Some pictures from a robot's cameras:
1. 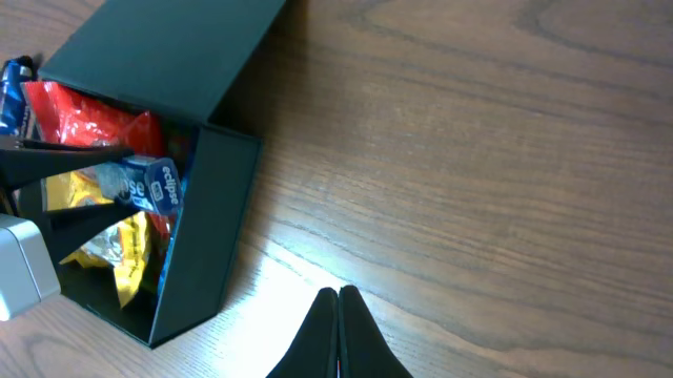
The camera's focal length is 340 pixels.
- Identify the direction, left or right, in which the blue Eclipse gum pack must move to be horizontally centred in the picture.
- Right.
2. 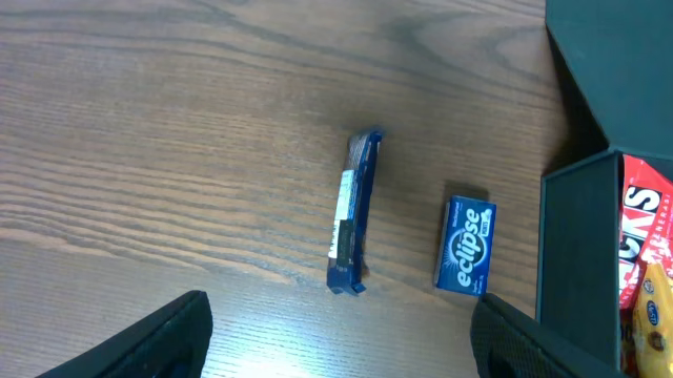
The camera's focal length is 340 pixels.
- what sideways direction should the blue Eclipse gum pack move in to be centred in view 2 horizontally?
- Left.
